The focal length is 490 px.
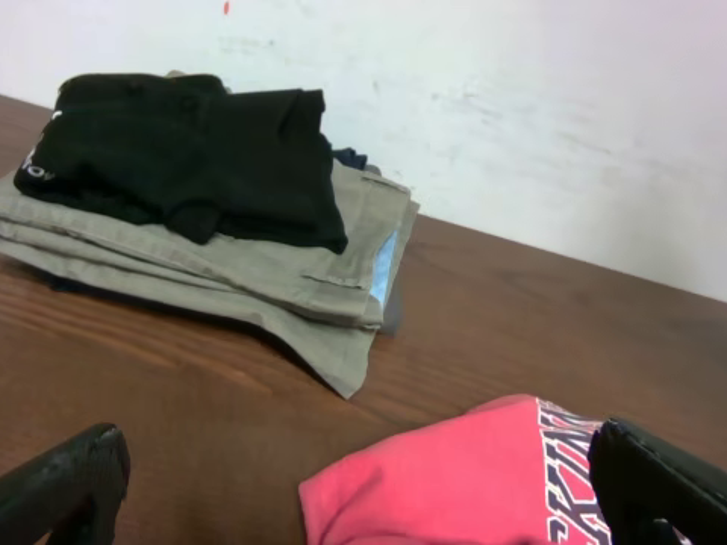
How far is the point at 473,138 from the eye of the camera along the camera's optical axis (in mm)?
556

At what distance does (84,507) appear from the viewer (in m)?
0.081

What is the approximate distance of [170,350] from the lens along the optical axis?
0.320m

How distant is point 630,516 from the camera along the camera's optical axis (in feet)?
0.276

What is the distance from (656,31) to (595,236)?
0.767 ft

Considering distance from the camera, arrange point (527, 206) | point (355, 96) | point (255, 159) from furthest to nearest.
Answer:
1. point (527, 206)
2. point (355, 96)
3. point (255, 159)

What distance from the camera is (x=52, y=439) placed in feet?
0.816

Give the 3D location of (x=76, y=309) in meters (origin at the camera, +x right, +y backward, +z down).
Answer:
(-0.193, -0.328, 0.025)

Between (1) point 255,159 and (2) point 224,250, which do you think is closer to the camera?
(2) point 224,250

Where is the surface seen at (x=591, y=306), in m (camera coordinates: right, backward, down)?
(0.250, -0.539, 0.037)

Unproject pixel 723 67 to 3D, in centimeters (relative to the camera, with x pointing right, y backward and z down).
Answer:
(37.3, -50.5, -21.3)

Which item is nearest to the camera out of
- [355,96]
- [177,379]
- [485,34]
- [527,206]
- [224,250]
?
[177,379]

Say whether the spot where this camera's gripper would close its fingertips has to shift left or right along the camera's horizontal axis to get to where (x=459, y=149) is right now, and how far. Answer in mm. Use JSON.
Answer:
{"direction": "right", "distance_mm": 111}

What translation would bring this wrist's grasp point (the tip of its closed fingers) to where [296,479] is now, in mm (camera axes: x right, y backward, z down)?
(-36, -173, 79)

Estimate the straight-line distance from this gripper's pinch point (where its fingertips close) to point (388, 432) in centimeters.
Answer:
22.9

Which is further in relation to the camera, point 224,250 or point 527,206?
point 527,206

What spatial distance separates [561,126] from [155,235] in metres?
0.442

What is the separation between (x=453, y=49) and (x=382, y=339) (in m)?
0.318

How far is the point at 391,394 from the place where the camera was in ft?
1.125

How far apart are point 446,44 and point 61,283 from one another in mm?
419

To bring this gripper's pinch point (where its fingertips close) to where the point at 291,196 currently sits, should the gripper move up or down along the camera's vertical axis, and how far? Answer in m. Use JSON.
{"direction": "up", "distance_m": 0.090}

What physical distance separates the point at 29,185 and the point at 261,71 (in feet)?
0.980

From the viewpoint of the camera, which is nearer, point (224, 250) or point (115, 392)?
point (115, 392)

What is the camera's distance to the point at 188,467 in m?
0.257

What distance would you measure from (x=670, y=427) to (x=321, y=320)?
0.300 metres

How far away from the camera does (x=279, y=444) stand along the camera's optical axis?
284 mm

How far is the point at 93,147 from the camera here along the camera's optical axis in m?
0.310
